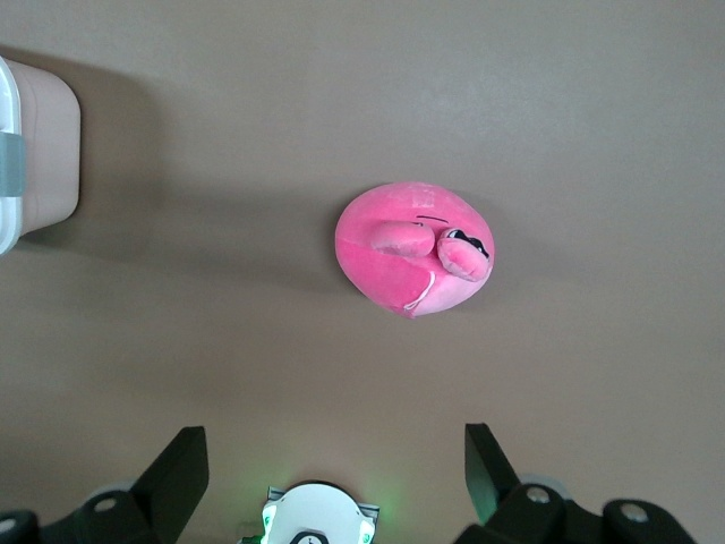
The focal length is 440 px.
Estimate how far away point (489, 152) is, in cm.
54.8
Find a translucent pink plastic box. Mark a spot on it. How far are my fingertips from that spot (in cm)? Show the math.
Where the fingertips would meet: at (336, 434), depth ~ 16.4 cm
Translucent pink plastic box: at (41, 160), depth ~ 49.2 cm
Forward = object depth - fingertip depth = 49.2 - 16.4 = 32.8 cm
Right of the fingertips ~ -35.7 cm
Down from the fingertips ~ -18.9 cm
Distance = sqrt(forward**2 + right**2 + down**2) = sqrt(32.8**2 + (-35.7)**2 + (-18.9)**2) = 52.0 cm
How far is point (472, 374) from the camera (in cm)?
63.5
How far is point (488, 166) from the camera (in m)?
0.552
